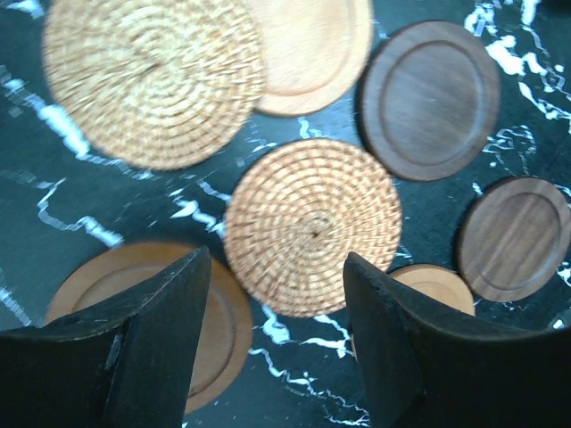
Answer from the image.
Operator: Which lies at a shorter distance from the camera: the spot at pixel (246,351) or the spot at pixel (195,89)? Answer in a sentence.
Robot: The spot at pixel (195,89) is closer.
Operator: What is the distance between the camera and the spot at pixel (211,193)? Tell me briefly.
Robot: Close to 19.1 cm.
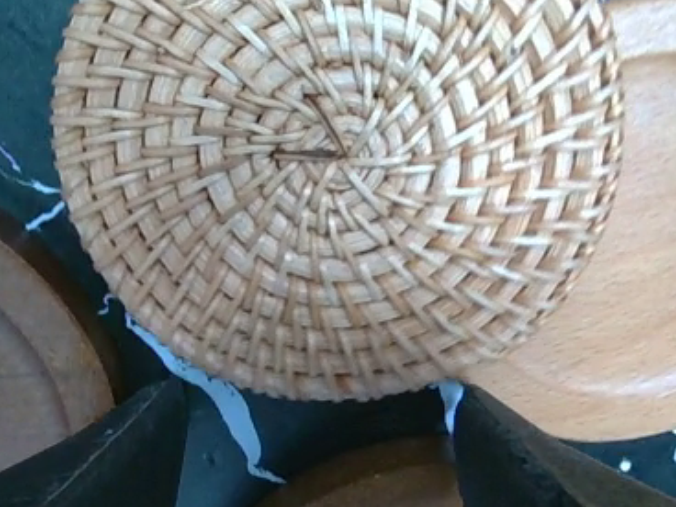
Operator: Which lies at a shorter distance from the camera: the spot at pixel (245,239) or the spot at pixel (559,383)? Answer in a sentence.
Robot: The spot at pixel (245,239) is closer.
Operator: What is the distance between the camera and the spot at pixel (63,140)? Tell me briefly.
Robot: Close to 11.4 cm.
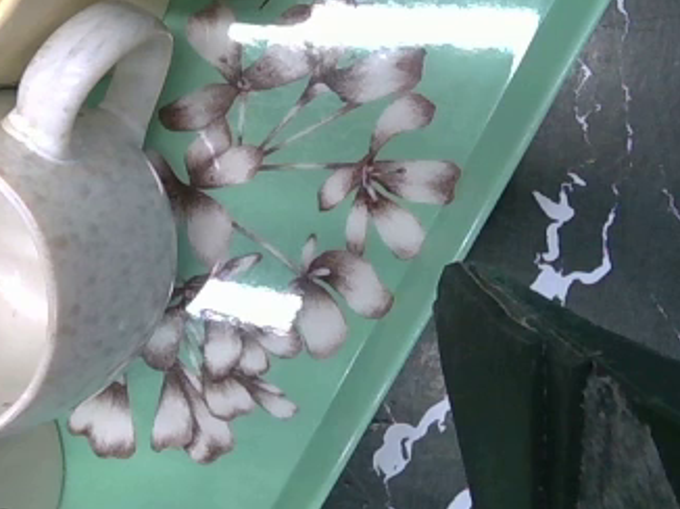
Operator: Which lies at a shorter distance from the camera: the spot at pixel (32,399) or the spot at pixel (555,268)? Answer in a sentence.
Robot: The spot at pixel (32,399) is closer.
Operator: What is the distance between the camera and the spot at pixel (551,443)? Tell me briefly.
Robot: Close to 10.5 cm.
